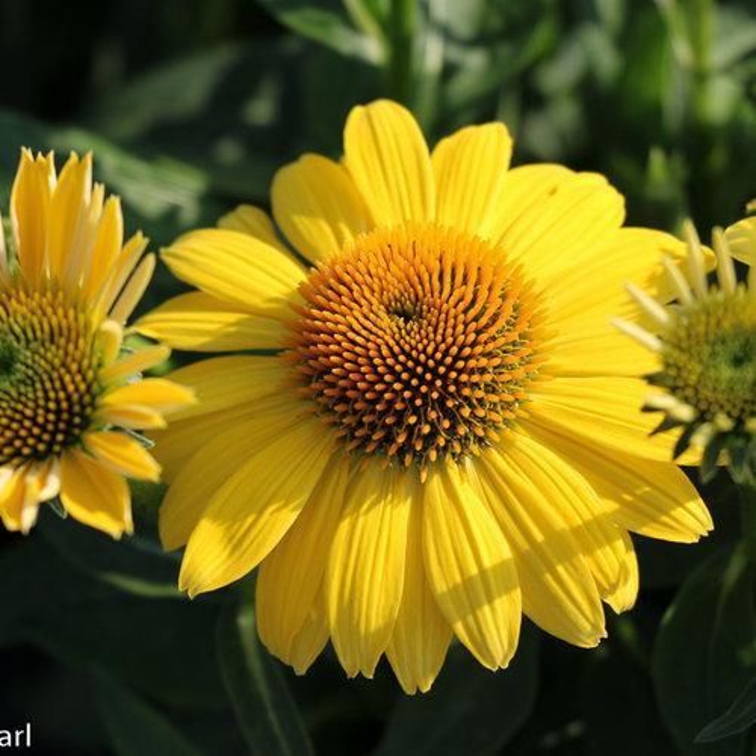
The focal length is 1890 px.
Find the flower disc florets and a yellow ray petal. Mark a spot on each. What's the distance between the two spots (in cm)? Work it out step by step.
Flower disc florets: at (416, 343), depth ≈ 28.6 cm
Yellow ray petal: at (368, 566), depth ≈ 27.4 cm
Difference in the image plane ≈ 3.3 cm
Depth difference = 28.6 - 27.4 = 1.2 cm
Total distance = √(difference in the image plane² + depth difference²) = √(3.3² + 1.2²) = 3.5 cm
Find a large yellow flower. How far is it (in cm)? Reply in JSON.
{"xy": [416, 401], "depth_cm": 28.3}
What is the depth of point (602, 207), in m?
0.307
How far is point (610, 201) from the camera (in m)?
0.308
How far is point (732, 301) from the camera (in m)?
0.266
